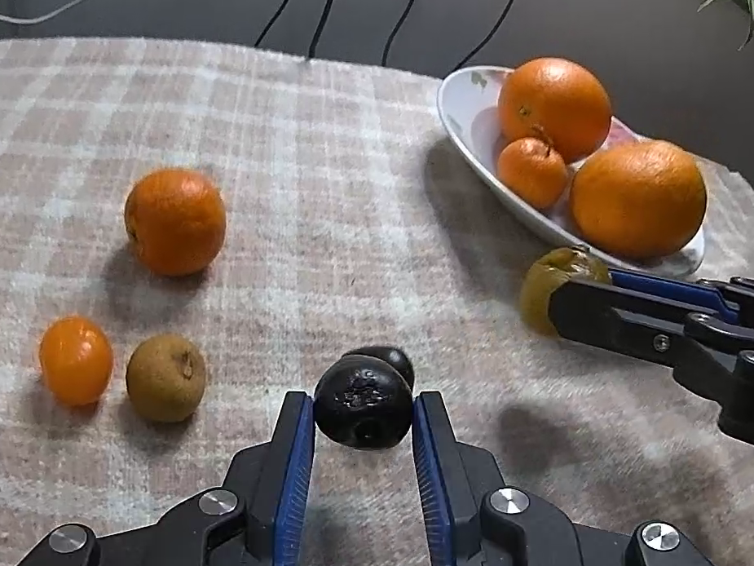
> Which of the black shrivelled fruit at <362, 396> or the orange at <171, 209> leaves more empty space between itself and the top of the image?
the black shrivelled fruit
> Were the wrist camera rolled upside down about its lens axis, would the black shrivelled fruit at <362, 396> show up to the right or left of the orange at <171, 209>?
left
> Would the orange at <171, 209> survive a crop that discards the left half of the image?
no
